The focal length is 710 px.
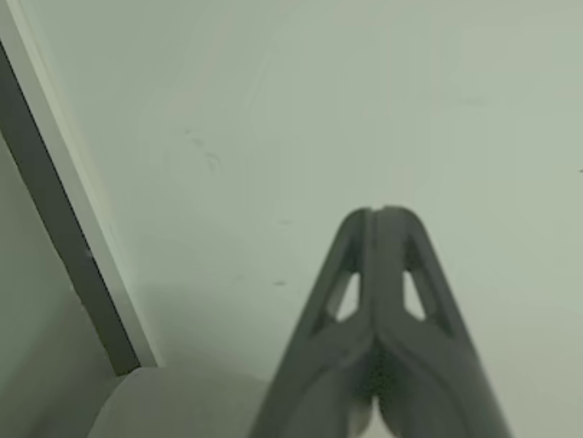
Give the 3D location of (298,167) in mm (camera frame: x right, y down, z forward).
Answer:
(9, -51, 701)

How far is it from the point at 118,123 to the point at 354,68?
0.238 metres

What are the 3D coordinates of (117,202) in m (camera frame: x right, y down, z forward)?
(-0.180, -0.018, 0.755)

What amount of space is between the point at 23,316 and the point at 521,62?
591 millimetres

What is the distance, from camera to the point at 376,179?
697 millimetres

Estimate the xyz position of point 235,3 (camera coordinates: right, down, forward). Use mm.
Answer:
(-48, -190, 618)

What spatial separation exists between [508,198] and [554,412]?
27.9cm

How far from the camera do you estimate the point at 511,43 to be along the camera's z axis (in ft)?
1.972

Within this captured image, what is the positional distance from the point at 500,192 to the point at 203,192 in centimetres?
30.3

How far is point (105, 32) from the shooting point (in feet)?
2.130

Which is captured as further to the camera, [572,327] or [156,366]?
[156,366]

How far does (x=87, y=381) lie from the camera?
0.879 meters

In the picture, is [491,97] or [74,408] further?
[74,408]

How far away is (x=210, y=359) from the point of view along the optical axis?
2.853ft

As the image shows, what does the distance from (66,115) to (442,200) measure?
38.0 centimetres

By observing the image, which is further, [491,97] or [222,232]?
[222,232]

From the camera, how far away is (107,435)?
2.478 ft

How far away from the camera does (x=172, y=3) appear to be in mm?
626

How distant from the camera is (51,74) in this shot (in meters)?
0.681

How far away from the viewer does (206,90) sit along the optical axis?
2.192ft

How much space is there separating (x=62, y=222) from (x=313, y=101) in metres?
0.314
